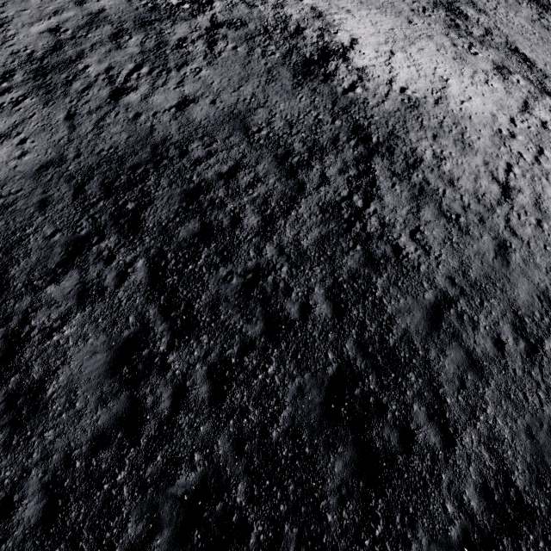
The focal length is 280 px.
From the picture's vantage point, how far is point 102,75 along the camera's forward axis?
43.1 ft

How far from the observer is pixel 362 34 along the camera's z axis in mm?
19969

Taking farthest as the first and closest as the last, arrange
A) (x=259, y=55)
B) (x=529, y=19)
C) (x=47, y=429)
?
1. (x=529, y=19)
2. (x=259, y=55)
3. (x=47, y=429)

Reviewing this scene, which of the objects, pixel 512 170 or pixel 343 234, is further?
pixel 512 170

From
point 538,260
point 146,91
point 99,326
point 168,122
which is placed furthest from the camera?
point 146,91

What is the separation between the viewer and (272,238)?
9.68 m

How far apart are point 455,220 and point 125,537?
45.1 ft

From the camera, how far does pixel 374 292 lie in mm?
8867

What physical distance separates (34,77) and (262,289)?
48.4 feet

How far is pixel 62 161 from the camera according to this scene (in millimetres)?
10680

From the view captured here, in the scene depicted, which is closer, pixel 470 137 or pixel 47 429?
pixel 47 429

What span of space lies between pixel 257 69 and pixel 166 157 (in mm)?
8188

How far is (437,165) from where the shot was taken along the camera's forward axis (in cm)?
1248

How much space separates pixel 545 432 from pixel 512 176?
11.2 metres

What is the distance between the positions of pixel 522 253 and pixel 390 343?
6839 mm

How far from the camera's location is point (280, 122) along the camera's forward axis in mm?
12812

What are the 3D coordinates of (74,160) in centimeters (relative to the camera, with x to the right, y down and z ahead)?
(-784, -448, 1074)

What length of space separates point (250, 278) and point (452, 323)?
6.40 metres

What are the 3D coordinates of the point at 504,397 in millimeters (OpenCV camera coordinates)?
(6203, 3306, 7477)

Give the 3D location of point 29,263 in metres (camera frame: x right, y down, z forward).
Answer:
(-7.78, -0.40, 8.72)

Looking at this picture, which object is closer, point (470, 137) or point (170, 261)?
point (170, 261)

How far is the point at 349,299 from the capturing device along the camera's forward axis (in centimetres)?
870

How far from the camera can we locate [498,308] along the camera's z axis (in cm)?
891
